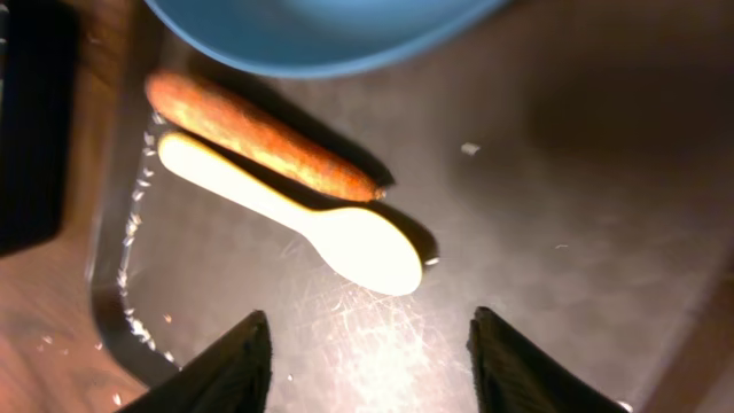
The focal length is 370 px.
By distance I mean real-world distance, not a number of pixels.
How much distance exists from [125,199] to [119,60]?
3.35 inches

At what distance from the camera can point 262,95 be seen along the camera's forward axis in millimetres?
188

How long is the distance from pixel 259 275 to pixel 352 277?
0.194 feet

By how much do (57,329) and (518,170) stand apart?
341mm

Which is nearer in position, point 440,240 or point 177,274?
point 440,240

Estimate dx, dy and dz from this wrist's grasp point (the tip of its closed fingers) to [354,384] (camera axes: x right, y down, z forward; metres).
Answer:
(-0.004, 0.056, 0.092)

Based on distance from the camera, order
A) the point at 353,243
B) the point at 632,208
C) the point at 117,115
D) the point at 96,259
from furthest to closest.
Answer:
the point at 96,259 > the point at 117,115 > the point at 353,243 > the point at 632,208

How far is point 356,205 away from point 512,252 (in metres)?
0.07

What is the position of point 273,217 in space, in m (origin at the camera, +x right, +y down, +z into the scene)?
(-0.044, 0.006, 0.181)

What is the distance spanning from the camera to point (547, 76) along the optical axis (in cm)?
14.0

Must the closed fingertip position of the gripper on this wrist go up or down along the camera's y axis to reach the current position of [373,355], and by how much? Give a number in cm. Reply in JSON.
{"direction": "down", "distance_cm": 3.8}

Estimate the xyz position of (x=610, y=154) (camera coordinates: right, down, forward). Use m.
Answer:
(0.091, -0.018, 0.136)

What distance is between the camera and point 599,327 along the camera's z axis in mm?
143

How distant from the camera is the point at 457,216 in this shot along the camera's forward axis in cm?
15.8

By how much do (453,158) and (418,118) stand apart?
0.076 ft

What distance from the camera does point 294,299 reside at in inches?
7.65

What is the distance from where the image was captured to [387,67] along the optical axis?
0.16m

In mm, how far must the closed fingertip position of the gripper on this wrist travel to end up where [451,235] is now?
79

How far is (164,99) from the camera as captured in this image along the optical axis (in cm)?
17.9

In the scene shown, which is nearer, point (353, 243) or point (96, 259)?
point (353, 243)

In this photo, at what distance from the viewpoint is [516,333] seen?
78 millimetres

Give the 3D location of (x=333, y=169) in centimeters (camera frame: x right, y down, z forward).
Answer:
(-1.3, -1.5, 16.3)

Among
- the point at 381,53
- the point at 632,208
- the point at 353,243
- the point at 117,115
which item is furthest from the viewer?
the point at 117,115

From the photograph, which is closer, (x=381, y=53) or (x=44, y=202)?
(x=381, y=53)

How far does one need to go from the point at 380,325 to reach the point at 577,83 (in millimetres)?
131

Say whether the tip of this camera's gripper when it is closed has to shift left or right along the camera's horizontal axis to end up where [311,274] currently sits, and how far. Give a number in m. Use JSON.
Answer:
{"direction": "left", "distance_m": 0.026}

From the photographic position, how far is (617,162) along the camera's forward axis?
13.5 centimetres
